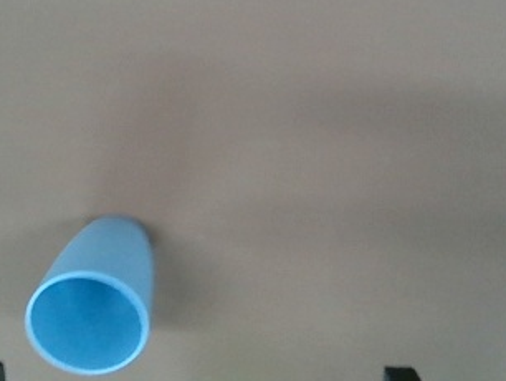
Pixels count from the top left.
In this image, is the small dusty-blue plastic cup @ (93, 302) narrower than 10 cm?
=> Yes.
Give the depth of the small dusty-blue plastic cup @ (93, 302) relative to the camera. In cm, please. Reply in plain English.
=> 47.5 cm, roughly.
how long is the small dusty-blue plastic cup @ (93, 302)
In cm, please. Reply in plain English.
=> That's around 11.3 cm.
